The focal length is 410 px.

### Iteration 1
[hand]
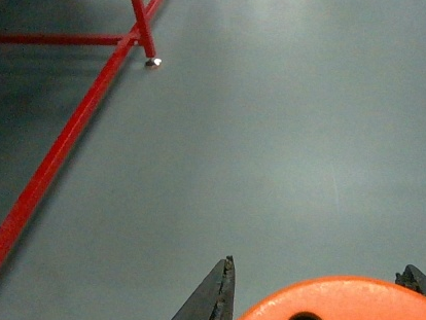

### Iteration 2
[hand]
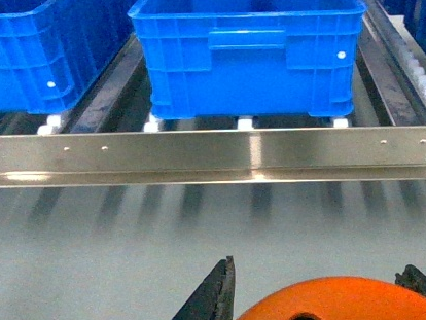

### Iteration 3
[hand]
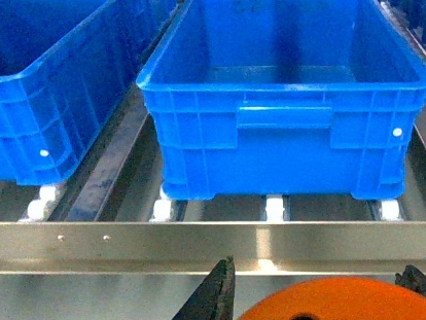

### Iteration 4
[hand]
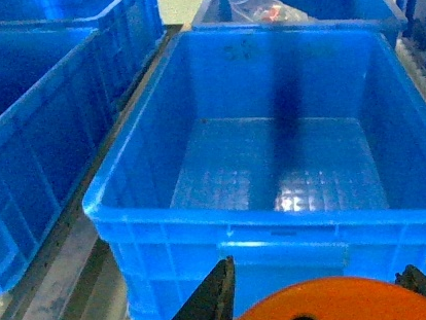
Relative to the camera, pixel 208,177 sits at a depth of 0.62 m.
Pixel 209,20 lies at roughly 0.75 m from the camera.
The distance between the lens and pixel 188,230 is 0.33 m.
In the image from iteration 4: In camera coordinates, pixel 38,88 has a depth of 0.54 m.
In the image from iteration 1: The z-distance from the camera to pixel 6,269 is 1.31 m.
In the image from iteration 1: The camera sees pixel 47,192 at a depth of 1.52 m.
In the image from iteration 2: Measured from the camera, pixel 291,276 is 0.81 m away.
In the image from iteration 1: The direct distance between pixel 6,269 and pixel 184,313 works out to 1.41 m.
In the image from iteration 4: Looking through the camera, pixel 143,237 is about 0.34 m away.
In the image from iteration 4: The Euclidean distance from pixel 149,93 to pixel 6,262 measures 0.25 m.
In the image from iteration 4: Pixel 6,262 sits 0.48 m from the camera.
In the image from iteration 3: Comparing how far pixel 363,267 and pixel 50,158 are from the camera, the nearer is pixel 363,267.
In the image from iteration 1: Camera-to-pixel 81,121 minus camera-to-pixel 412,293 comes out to 1.53 m.
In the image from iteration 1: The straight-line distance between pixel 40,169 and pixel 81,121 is 0.26 m.
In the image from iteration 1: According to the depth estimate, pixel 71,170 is 1.60 m from the camera.
